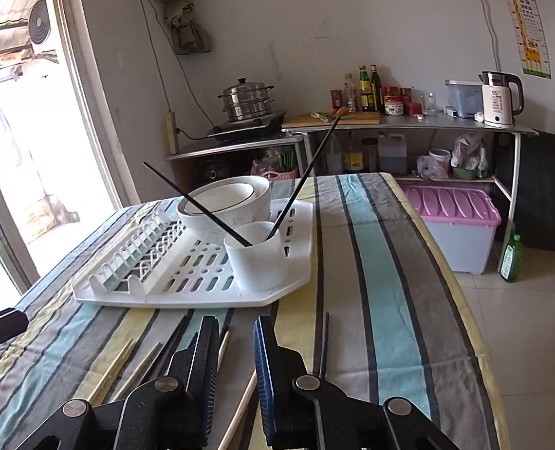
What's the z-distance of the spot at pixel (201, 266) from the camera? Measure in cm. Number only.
42.5
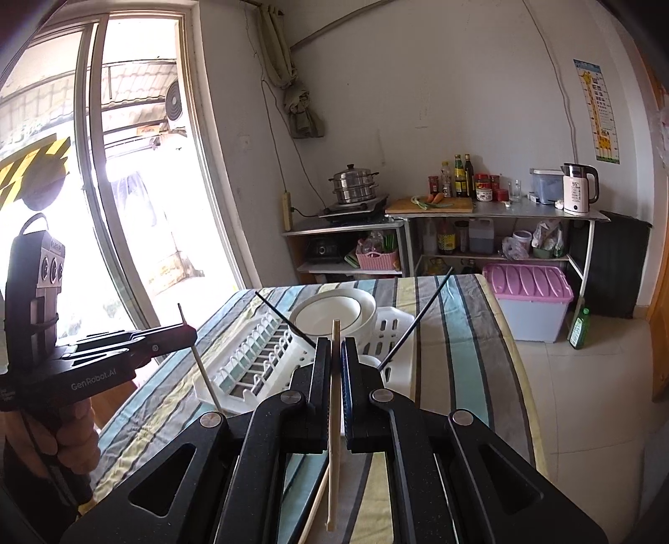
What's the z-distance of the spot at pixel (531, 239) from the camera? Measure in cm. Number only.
115.4
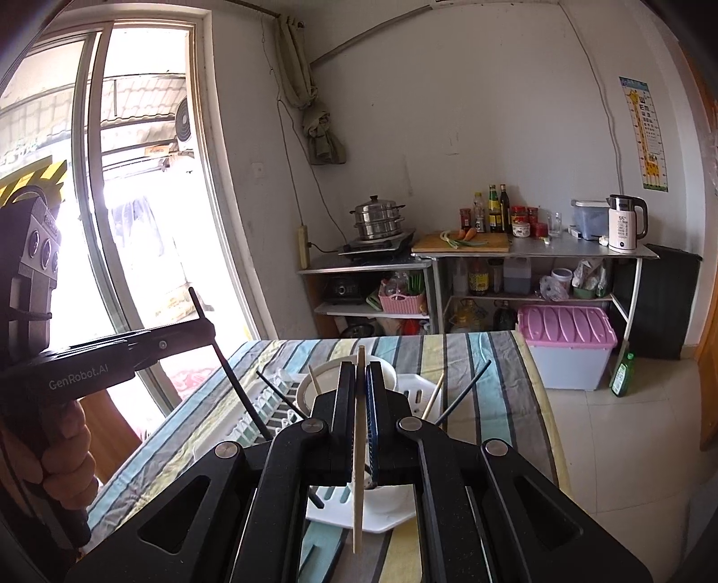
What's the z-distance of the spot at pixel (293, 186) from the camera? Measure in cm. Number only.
141.8
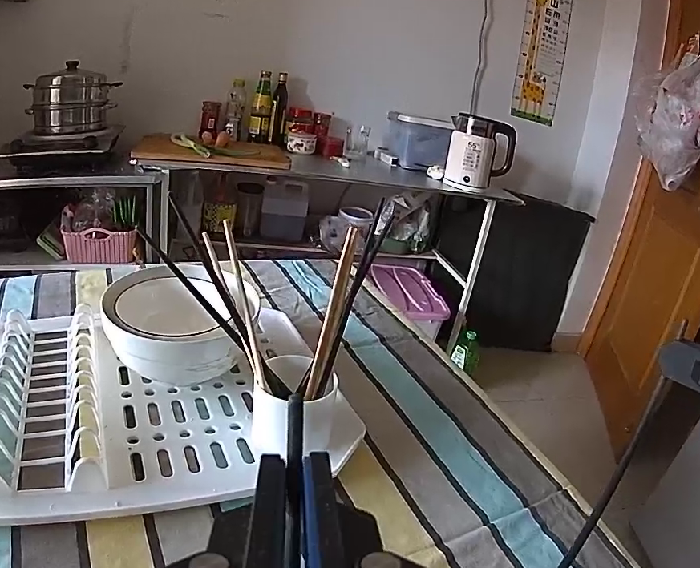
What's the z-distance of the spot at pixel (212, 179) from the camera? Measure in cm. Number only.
157.9
